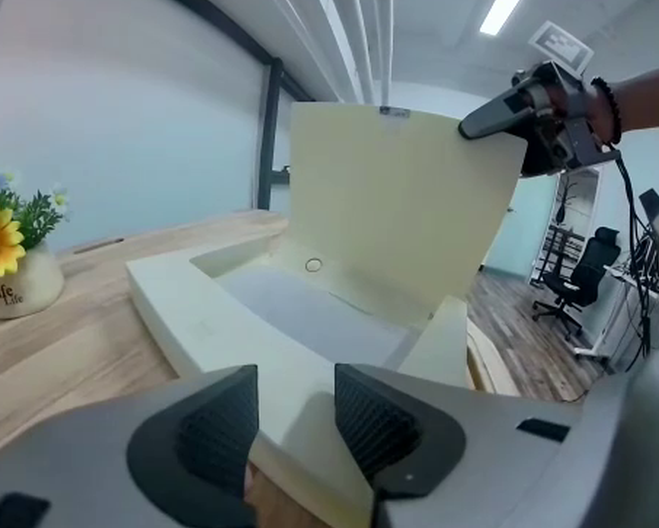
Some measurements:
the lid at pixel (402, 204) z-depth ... 26.6 cm
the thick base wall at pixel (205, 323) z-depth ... 13.0 cm
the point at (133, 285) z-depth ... 17.2 cm
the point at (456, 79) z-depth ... 240.0 cm
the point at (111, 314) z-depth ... 17.6 cm
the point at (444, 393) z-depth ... 6.4 cm
